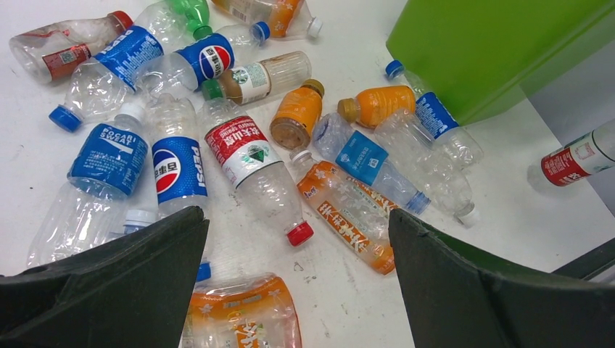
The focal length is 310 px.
- If a perception system reported the bottle at <56, 46>'s side relative to the gripper in the camera view without error, which side would it report, left or right?
- Left.
- After a 90-degree clockwise rotation of the image, is the red cap at <302, 232> positioned above or below the bottle at <56, 46>?
- Below.
